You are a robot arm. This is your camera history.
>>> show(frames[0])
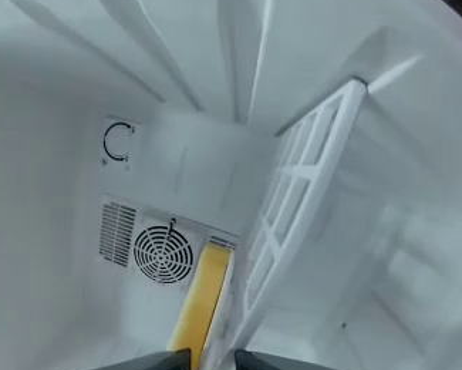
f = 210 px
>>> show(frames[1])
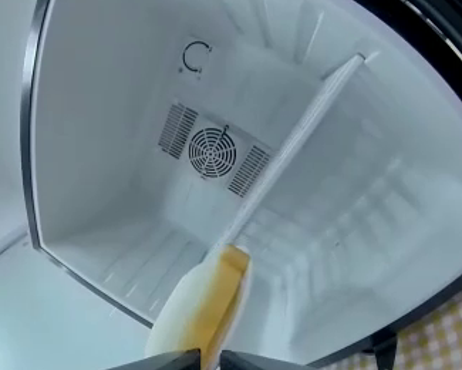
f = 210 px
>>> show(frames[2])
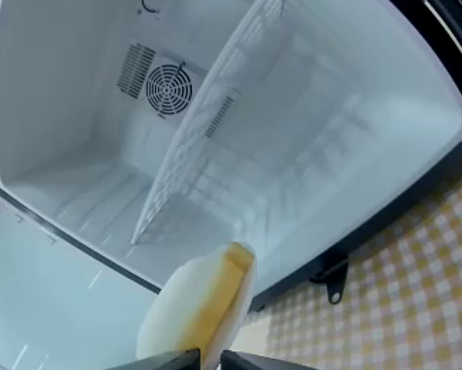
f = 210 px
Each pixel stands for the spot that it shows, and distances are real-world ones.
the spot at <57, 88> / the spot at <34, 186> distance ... 15.3cm
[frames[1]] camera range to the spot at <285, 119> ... 32.2cm
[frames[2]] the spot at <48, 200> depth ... 26.5cm
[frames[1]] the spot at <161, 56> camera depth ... 31.7cm
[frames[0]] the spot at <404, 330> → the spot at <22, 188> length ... 38.8cm
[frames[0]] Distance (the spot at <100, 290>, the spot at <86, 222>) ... 11.3cm
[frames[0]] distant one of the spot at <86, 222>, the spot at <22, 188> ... The spot at <86, 222>
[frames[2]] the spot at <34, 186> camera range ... 26.4cm
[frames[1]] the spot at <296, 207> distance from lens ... 36.6cm
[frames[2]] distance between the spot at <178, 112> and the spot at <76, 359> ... 141.4cm
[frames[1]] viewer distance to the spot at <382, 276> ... 20.0cm
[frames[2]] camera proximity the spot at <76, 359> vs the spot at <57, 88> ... The spot at <57, 88>
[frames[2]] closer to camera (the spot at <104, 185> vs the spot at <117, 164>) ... The spot at <104, 185>
